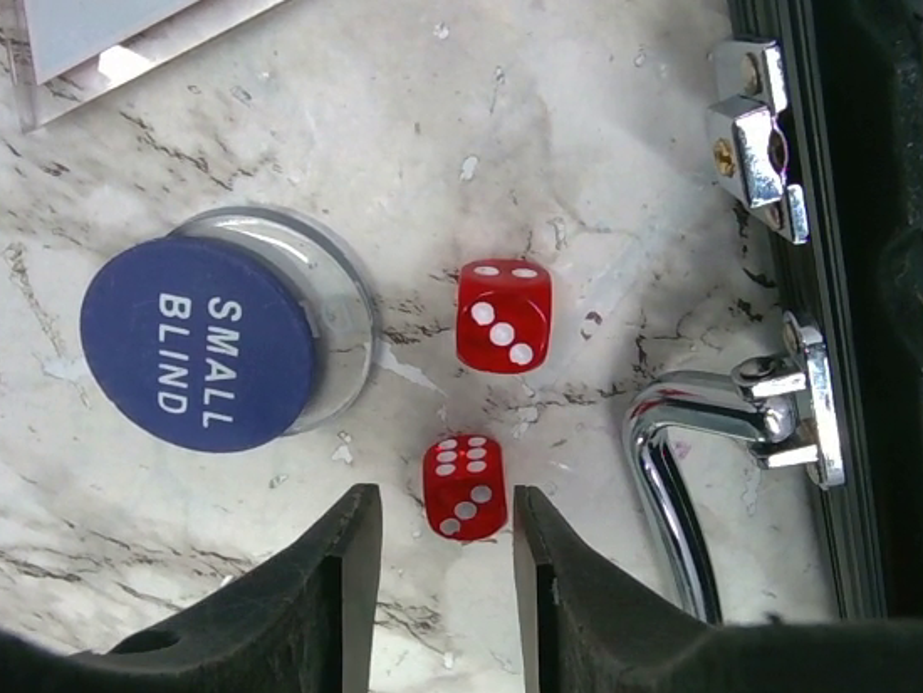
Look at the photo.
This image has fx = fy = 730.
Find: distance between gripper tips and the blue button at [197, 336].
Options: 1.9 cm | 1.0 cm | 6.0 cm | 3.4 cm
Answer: 6.0 cm
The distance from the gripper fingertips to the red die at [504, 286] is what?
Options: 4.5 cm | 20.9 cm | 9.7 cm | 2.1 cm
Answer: 4.5 cm
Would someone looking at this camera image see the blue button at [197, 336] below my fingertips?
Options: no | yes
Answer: no
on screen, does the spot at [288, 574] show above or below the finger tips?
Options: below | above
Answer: below
